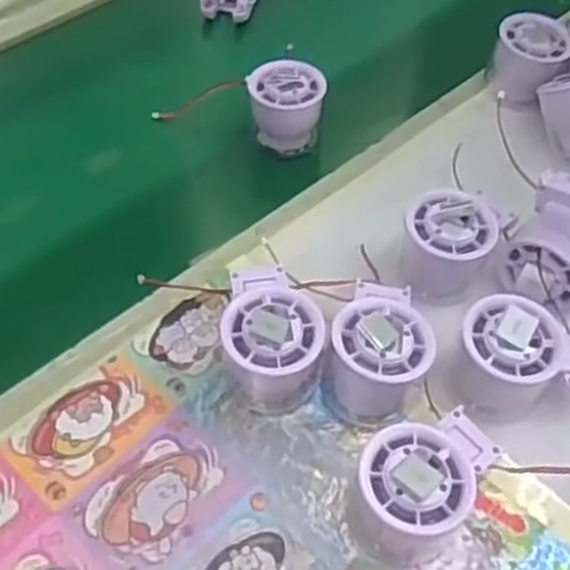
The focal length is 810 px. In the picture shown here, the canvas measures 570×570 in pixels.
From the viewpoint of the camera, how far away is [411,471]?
0.413 meters

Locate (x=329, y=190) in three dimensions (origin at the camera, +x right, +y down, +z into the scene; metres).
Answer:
(0.033, -0.071, 0.608)

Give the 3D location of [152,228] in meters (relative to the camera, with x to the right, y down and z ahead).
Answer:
(-0.098, -0.042, 0.597)

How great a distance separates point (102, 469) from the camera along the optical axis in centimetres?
46.2

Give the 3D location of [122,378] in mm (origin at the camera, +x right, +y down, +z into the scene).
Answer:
(-98, 57, 494)

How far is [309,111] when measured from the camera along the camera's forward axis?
611 millimetres

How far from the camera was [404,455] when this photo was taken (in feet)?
1.382

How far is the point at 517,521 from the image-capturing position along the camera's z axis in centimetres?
46.1

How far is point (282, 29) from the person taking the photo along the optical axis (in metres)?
0.758

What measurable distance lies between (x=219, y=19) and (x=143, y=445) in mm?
431

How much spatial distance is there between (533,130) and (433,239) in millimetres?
179

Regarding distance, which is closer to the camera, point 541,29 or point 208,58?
point 541,29

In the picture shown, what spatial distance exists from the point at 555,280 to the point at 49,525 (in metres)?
0.331

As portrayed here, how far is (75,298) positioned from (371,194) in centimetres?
22.2

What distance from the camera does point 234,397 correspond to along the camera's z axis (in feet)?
1.623

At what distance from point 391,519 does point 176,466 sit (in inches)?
5.07

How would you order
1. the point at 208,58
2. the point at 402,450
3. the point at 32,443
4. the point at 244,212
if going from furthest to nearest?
1. the point at 208,58
2. the point at 244,212
3. the point at 32,443
4. the point at 402,450

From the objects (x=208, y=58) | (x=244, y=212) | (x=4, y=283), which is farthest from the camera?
(x=208, y=58)

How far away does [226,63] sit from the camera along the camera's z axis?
729 millimetres

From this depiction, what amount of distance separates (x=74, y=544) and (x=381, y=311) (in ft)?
0.693

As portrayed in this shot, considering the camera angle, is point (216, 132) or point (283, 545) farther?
point (216, 132)

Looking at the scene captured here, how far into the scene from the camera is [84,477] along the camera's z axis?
45.8 centimetres
